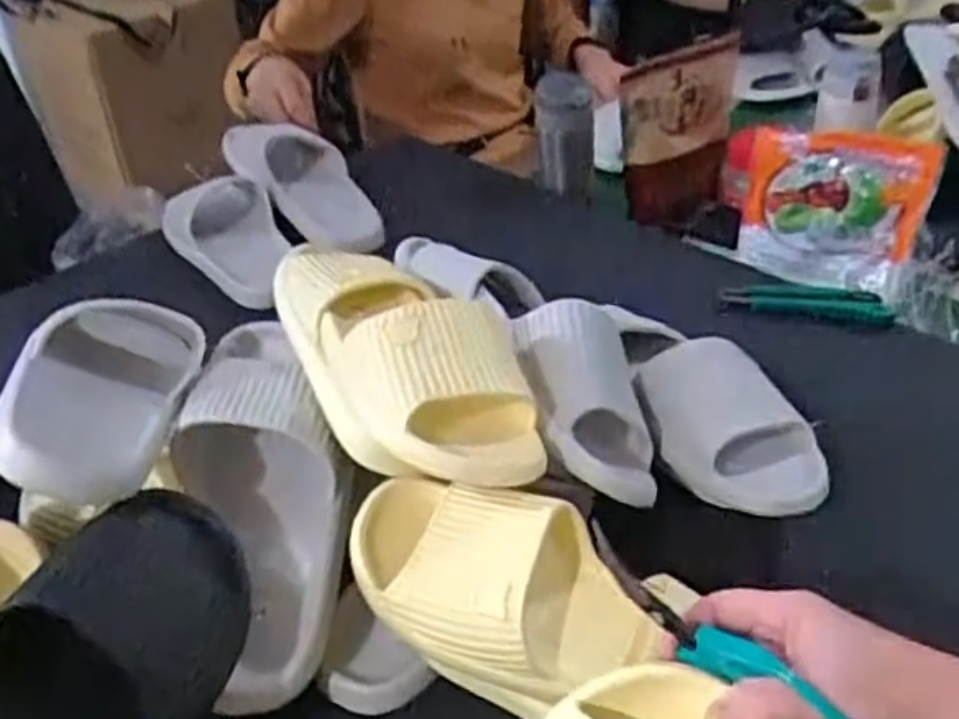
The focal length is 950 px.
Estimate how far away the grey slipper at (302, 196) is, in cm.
110.6
